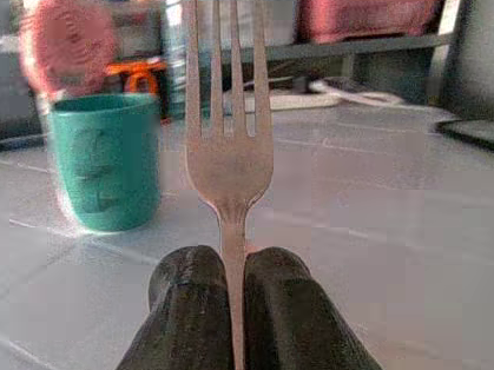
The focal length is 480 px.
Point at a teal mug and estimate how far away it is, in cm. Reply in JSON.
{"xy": [105, 134], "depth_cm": 30.7}
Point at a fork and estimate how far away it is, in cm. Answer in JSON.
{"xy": [230, 166], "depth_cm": 12.4}
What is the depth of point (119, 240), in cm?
33.9
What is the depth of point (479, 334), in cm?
23.4
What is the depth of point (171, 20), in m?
0.66
